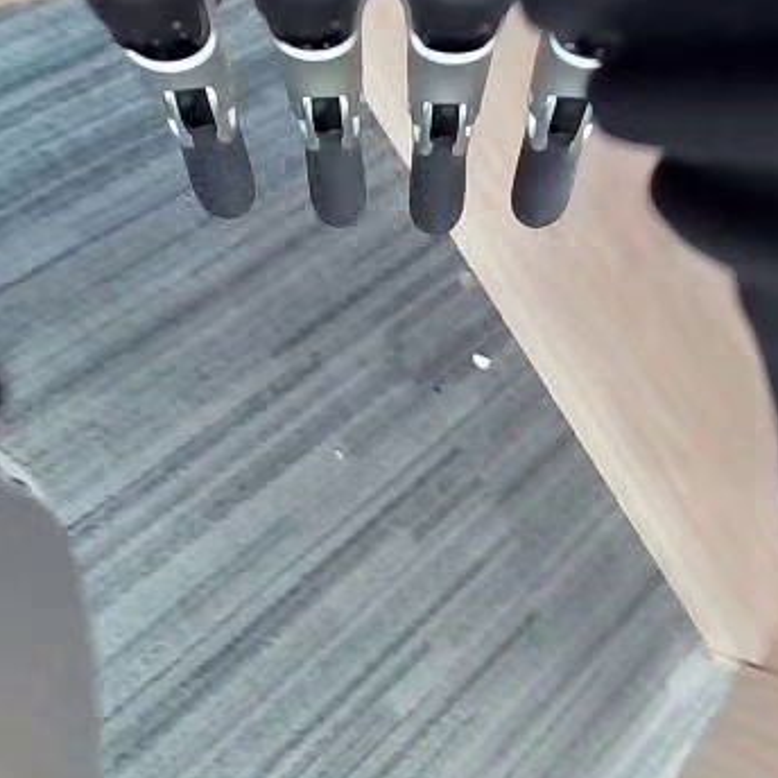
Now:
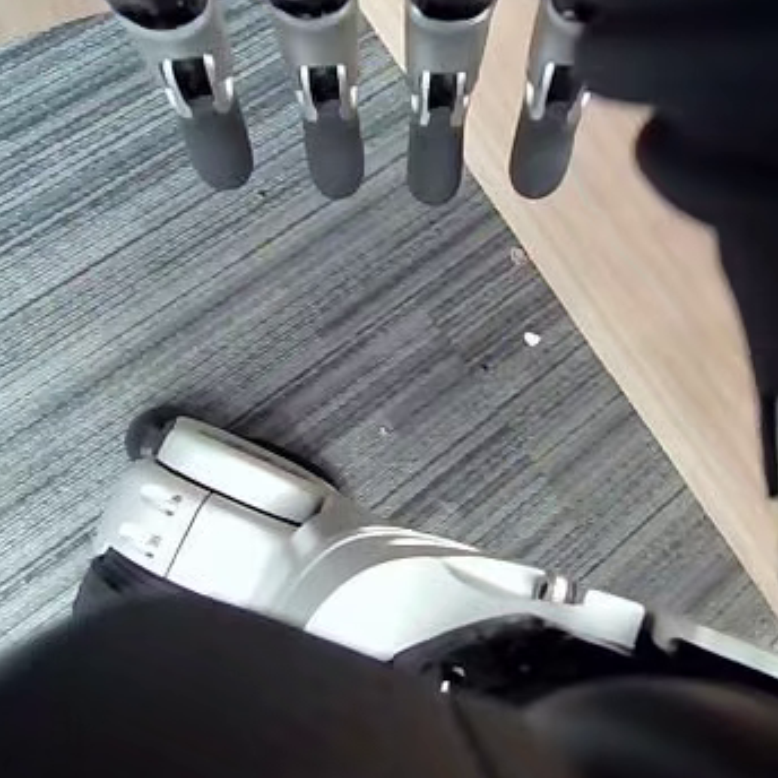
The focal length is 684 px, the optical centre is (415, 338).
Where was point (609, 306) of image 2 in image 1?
[558, 332]
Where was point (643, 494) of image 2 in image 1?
[580, 512]
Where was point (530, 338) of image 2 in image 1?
[480, 361]
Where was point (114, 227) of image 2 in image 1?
[49, 236]
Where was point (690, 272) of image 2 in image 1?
[629, 301]
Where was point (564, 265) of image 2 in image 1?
[516, 291]
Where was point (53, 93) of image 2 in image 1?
out of view
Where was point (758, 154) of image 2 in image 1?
on the gripper
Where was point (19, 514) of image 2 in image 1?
out of view
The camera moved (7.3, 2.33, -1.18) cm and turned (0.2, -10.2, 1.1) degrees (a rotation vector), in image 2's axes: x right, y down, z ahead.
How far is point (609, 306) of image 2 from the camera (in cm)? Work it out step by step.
In image 1: (558, 332)
Lens distortion: small
Without the rotation = (558, 332) rotated by (-0.2, 10.2, -1.1) degrees = (691, 330)
Disparity in x = 691 − 609 = 82 px
Pixels from centre = 691 − 415 = 276 px
Depth = (focal length × move right − pixels from centre × move ahead) / disparity = (684 × 7.3 − 276 × (-1.18)) / 82 = (4993.2 − (-325.68)) / 82 = 5318.88 / 82 = 64.9 cm
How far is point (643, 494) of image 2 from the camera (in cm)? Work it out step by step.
In image 1: (580, 512)
Lens distortion: small
Without the rotation = (580, 512) rotated by (-0.2, 10.2, -1.1) degrees = (720, 521)
Disparity in x = 720 − 643 = 77 px
Pixels from centre = 720 − 415 = 305 px
Depth = (focal length × move right − pixels from centre × move ahead) / disparity = (684 × 7.3 − 305 × (-1.18)) / 77 = (4993.2 − (-359.9)) / 77 = 5353.1 / 77 = 69.5 cm
